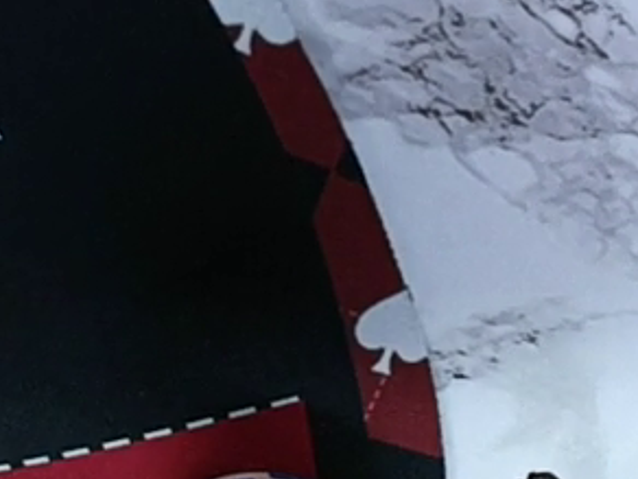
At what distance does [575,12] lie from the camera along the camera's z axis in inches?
5.13

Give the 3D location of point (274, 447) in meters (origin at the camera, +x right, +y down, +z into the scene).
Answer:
(-0.008, 0.037, 0.132)

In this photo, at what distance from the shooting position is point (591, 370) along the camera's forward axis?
144 mm

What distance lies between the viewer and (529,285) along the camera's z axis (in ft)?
0.453

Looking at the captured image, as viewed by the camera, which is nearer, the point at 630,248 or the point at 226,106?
the point at 226,106

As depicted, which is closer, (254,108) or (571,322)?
(254,108)

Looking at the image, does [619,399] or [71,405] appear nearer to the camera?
[71,405]

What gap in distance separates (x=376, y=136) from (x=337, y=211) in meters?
0.015

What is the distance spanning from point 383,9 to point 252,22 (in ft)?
0.076

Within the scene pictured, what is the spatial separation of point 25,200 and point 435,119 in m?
0.071

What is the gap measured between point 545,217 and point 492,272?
1.4cm

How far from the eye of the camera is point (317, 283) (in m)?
0.128

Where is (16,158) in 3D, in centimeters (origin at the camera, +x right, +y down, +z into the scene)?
(-4.9, -1.3, 11.6)

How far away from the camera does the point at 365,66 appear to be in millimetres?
125

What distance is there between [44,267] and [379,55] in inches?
2.63

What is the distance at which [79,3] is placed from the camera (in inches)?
4.44

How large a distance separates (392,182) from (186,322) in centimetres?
4.2

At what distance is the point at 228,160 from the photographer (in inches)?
4.79

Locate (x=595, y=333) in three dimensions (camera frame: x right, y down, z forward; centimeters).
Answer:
(5.5, 1.9, 14.3)

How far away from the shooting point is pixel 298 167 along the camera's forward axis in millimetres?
124

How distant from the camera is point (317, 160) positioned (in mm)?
124
